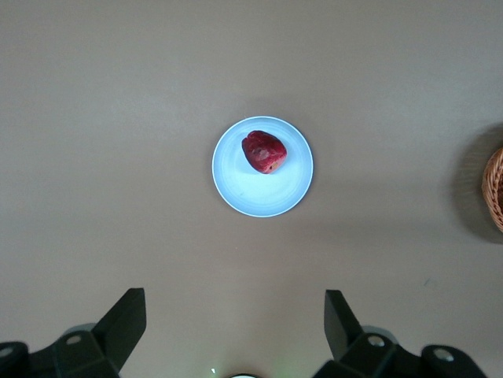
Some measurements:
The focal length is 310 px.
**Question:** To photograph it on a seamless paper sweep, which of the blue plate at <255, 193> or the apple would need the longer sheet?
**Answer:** The blue plate

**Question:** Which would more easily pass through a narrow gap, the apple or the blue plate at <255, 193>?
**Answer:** The apple

